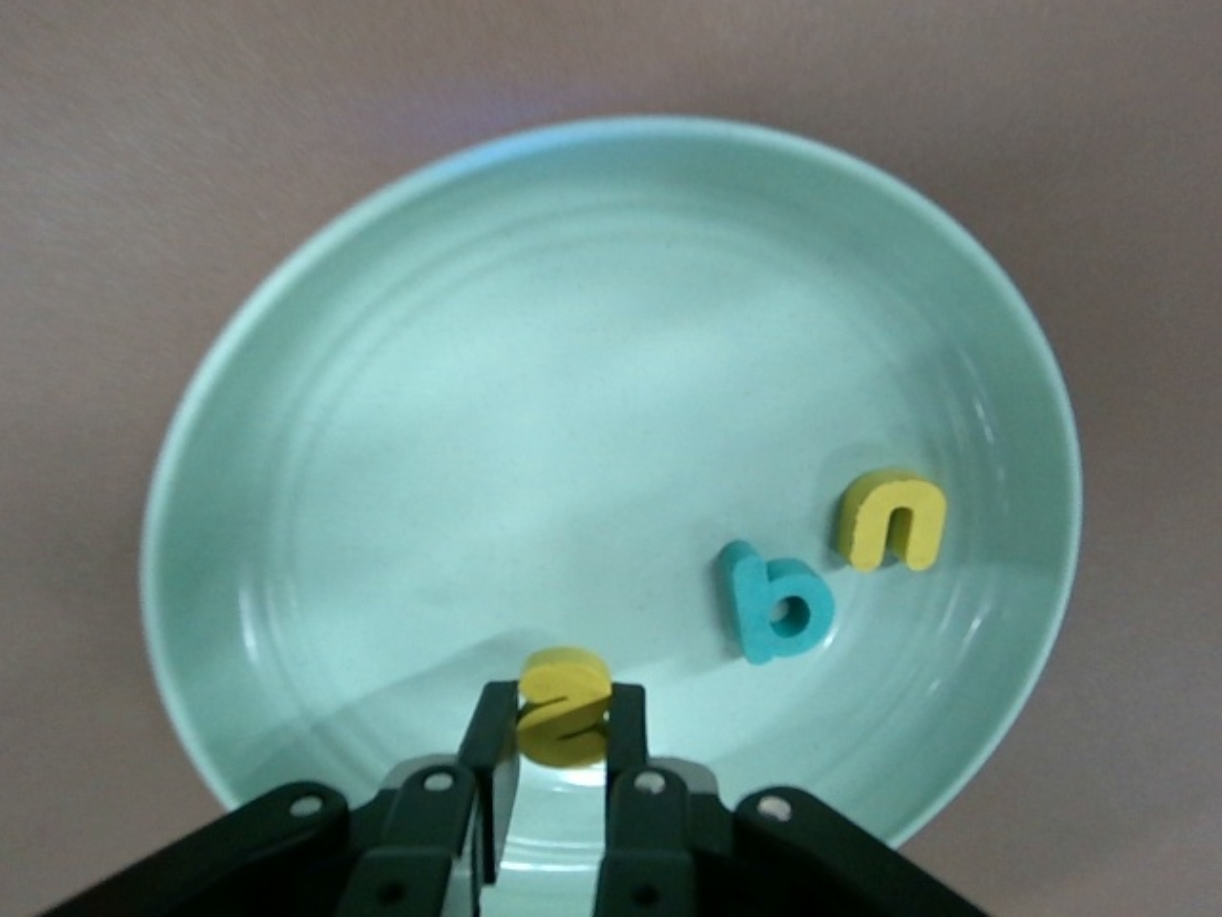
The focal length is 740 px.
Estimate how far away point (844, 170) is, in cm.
13.4
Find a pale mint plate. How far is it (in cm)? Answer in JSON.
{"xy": [600, 352], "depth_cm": 15.8}
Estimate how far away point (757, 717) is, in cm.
19.8
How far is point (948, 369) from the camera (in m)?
0.162
